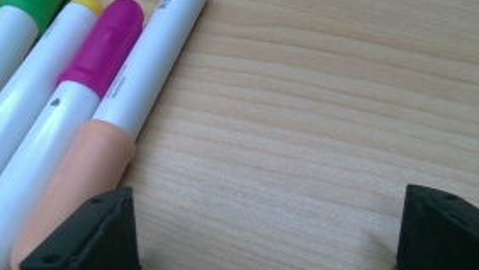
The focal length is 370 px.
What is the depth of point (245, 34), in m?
0.15
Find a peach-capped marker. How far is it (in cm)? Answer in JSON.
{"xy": [101, 151], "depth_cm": 10.8}
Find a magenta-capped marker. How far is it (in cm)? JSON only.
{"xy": [104, 51], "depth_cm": 12.6}
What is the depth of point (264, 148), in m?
0.12
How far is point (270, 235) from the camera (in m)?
0.11
